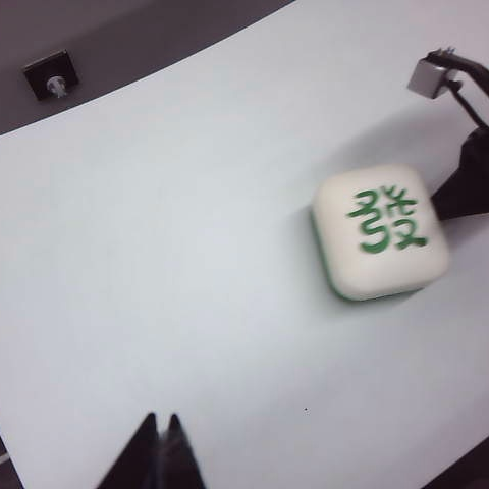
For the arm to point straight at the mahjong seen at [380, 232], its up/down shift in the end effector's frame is 8.4 cm down.
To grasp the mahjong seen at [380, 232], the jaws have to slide right.
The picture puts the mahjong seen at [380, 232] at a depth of 35.6 cm.
